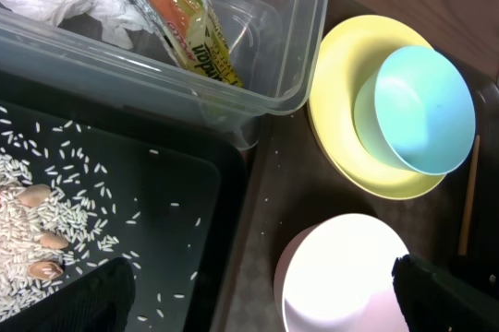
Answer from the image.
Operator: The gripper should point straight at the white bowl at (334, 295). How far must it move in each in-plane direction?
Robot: Right by 65 millimetres, then down by 146 millimetres
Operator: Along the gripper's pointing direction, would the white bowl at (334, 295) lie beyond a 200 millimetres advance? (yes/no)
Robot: No
